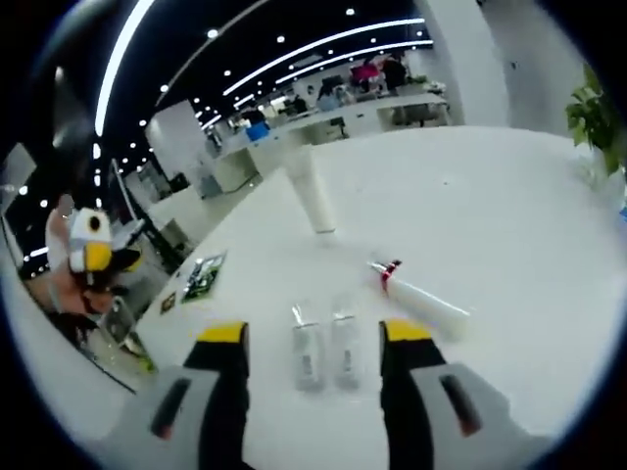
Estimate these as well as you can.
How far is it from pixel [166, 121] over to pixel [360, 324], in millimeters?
5049 millimeters.
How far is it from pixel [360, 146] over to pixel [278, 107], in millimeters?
5678 millimeters.
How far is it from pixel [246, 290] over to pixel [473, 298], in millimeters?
375 millimeters.
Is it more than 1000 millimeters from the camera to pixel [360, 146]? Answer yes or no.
No.
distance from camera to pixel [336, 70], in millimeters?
4541 millimeters.
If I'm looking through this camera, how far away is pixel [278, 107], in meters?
5.194 meters.
